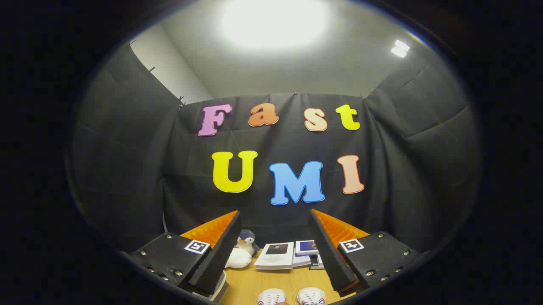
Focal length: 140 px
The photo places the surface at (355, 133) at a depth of 95.1 cm.
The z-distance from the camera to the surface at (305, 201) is 82.4 cm.
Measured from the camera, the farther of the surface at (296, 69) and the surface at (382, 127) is the surface at (296, 69).
